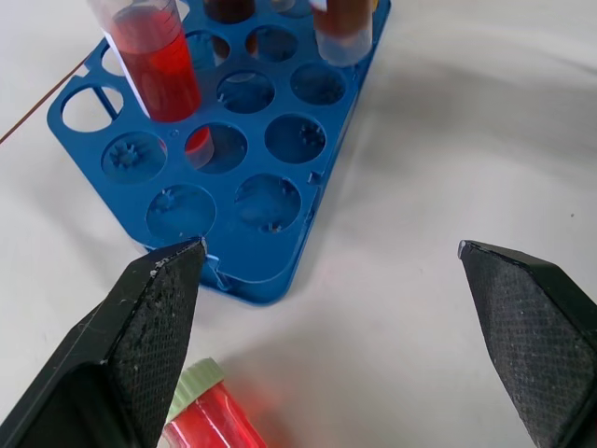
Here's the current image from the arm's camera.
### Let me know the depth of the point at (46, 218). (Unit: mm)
198

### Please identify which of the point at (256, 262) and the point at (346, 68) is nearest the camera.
point at (256, 262)

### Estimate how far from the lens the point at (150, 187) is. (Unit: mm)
158

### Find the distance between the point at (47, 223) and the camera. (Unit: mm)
197

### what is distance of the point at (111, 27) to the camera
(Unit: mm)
124

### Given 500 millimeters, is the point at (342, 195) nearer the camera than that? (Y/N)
Y

